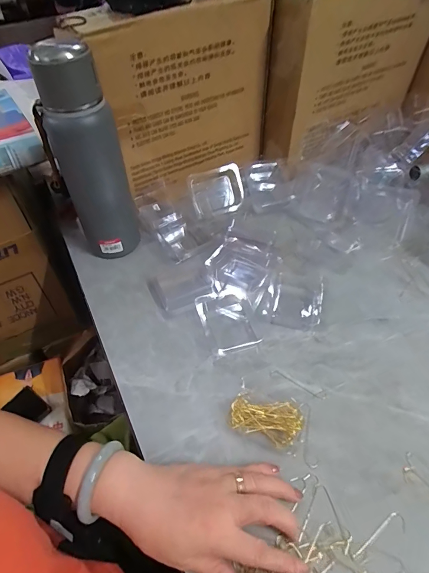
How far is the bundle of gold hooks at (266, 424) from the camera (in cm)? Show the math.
Endpoints: (231, 403), (301, 432)
Actual size ≈ 7.8 cm
Apparent size = √((301 - 231)² + (432 - 403)²) = 76 px
Focal length ≈ 350 px
Depth = focal length × actual size / apparent size = 350 × 7.8 / 76 = 35.9 cm
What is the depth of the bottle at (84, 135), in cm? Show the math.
Endpoints: (53, 39), (118, 257)
Actual size ≈ 29.6 cm
Apparent size = √((118 - 53)² + (257 - 39)²) = 227 px
Depth = focal length × actual size / apparent size = 350 × 29.6 / 227 = 45.6 cm
